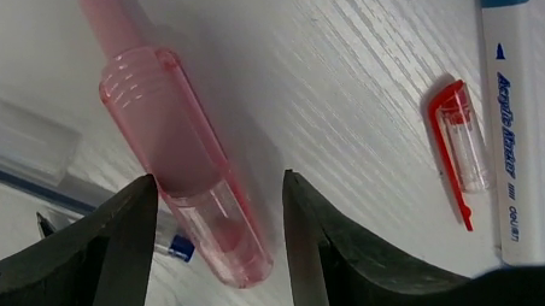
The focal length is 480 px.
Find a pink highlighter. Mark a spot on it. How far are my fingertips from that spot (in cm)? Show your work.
Where the fingertips would meet: at (219, 182), depth ≈ 14.9 cm
Pink highlighter: at (146, 93), depth ≈ 14.3 cm
Forward = object depth - fingertip depth = 14.3 - 14.9 = -0.6 cm
Right of the fingertips ≈ -2.2 cm
Down from the fingertips ≈ -2.7 cm
Straight-line distance = √(forward² + right² + down²) = √((-0.6)² + (-2.2)² + (-2.7)²) = 3.5 cm
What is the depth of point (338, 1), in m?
0.143
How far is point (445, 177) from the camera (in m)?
0.156
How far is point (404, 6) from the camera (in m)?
0.142
